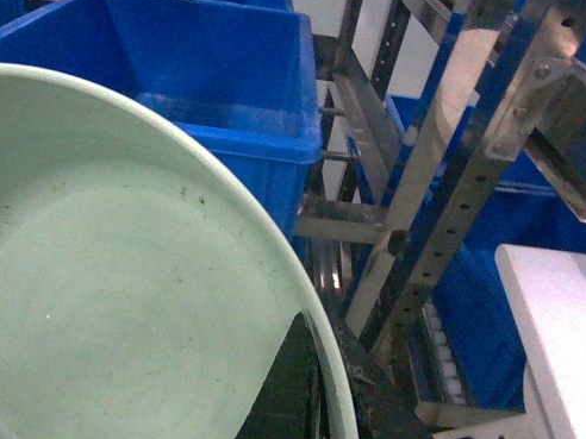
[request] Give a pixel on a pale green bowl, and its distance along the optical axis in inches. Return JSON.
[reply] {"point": [88, 321], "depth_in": 4.5}
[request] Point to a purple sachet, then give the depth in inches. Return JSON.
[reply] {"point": null, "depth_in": null}
